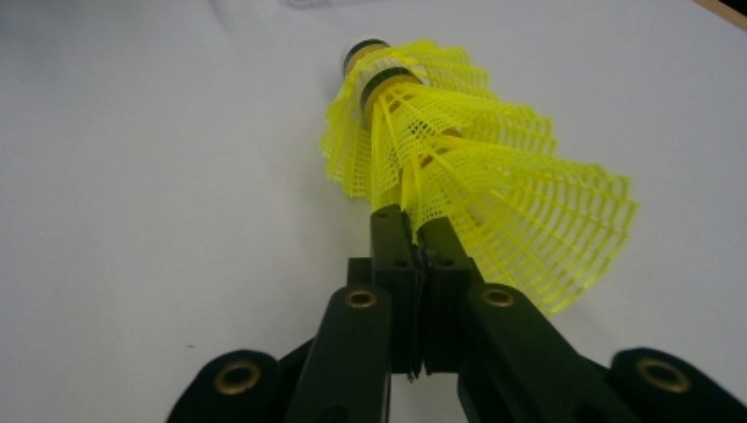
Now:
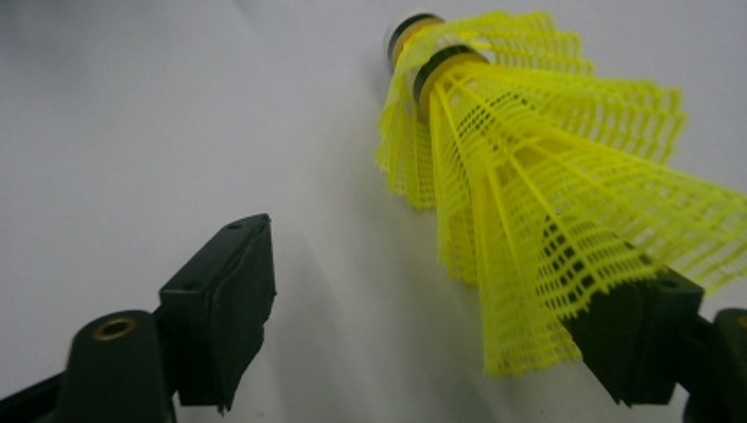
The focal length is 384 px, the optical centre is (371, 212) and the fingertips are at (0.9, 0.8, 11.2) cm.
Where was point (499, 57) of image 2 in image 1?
[432, 82]
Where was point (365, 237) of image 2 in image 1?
[303, 212]
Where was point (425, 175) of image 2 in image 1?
[360, 171]
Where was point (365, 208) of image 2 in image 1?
[306, 189]
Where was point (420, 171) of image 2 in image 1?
[356, 167]
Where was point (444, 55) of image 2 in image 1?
[389, 74]
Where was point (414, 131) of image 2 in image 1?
[356, 134]
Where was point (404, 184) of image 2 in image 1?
[341, 173]
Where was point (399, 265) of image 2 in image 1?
[329, 238]
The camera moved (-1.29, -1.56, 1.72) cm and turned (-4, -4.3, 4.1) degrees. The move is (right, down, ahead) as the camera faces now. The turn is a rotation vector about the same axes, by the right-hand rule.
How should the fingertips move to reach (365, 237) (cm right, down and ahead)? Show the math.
In image 1: (303, 212)
Lens distortion: small
With the camera's turn undone = (303, 212) rotated by (4, 4.3, -4.1) degrees = (331, 189)
Parallax in y = 189 - 237 = -48 px
Pixels from centre = 189 - 212 = -23 px
Depth = (focal length · move down - pixels from centre · move ahead) / parallax = (384 · (-1.56) - (-23) · 1.72) / (-48) = (-599.04 - (-39.56)) / (-48) = -559.48 / (-48) = 11.7 cm
Right of the camera = (x - centre x) · depth / focal length = (365 - 371) · 11.7 / 384 = -0.2 cm
Down from the camera = (y - centre y) · depth / focal length = (237 - 212) · 11.7 / 384 = 0.8 cm
From the fingertips = (right, down, depth) - fingertips = (-0.2, 0.8, 11.7) - (0.9, 0.8, 11.2) = (-1.1, 0.0, 0.5) cm
Between the fingers? yes
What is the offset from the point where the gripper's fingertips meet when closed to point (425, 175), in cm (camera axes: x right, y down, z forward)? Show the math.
In image 1: (360, 171)
Lens distortion: small
With the camera's turn undone = (360, 171) rotated by (4, 4.3, -4.1) degrees = (385, 143)
Parallax in x = 385 - 425 = -40 px
Pixels from centre = 385 - 371 = 14 px
Depth = (focal length · move right - pixels from centre · move ahead) / parallax = (384 · (-1.29) - 14 · 1.72) / (-40) = (-495.36 - 24.08) / (-40) = -519.44 / (-40) = 13.0 cm
Right of the camera = (x - centre x) · depth / focal length = (425 - 371) · 13.0 / 384 = 1.8 cm
Down from the camera = (y - centre y) · depth / focal length = (175 - 212) · 13.0 / 384 = -1.3 cm
From the fingertips = (right, down, depth) - fingertips = (1.8, -1.3, 13.0) - (0.9, 0.8, 11.2) = (0.9, -2.1, 1.8) cm
Between the fingers? no
